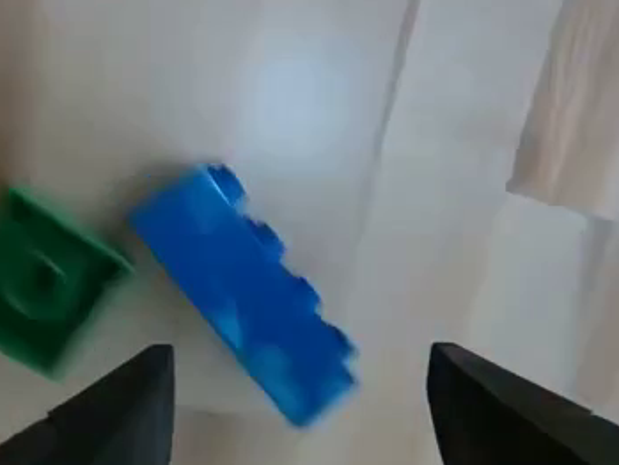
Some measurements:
> How far is it, along the gripper's heading, from the fingertips to the blue block at 245,325 in centimeters?
2.1cm
> What up/down adjustment of the end effector, in its own frame, centers it on the green block at 32,283 in centimeters?
1.1cm up
> If I wanted my jaws lined up with the blue block at 245,325, how far would I slide sideways in centimeters?
1.1cm to the left
> How far forward of the tool tip is the green block at 32,283, along the tool axis in centimeters?
1.8cm
> How far to the side of the end effector does the green block at 32,283 lie in centimeters?
5.6cm to the left
